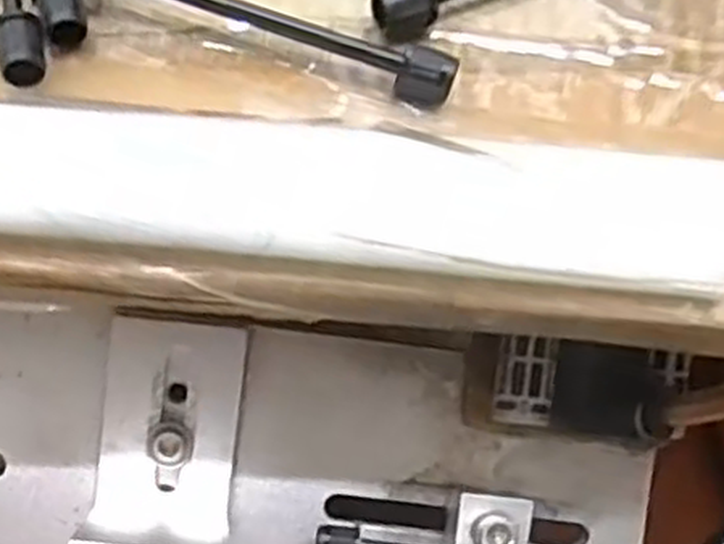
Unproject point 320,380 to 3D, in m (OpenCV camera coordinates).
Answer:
(-0.012, 0.031, 0.264)

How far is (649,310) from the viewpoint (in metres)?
0.19

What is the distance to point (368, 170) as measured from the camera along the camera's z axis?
18.6 centimetres

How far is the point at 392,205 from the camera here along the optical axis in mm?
183

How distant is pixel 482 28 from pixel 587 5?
0.02 metres

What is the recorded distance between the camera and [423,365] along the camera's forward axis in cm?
27.0

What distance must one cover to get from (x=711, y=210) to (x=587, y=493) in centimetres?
10.7

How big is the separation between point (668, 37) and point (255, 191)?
0.10 metres

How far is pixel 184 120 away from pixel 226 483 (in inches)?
4.40

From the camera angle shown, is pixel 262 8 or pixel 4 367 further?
pixel 4 367

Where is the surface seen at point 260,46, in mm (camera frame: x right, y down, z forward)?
(-23, -48, 208)

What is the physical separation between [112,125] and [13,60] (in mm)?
25

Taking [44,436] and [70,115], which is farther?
[44,436]

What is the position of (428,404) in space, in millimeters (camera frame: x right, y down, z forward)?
(18, 38, 268)

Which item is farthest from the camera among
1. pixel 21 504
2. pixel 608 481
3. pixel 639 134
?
pixel 608 481

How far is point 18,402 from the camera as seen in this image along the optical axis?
0.25 meters

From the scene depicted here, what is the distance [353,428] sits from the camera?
265mm

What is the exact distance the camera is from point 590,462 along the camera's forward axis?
0.27 m

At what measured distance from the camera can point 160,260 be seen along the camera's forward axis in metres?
0.18

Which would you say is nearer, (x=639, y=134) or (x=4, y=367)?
(x=639, y=134)

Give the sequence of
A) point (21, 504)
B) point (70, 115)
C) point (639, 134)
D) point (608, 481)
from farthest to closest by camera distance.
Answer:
point (608, 481) → point (21, 504) → point (639, 134) → point (70, 115)

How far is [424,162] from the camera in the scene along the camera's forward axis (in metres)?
0.19

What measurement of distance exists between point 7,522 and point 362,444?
0.10 meters
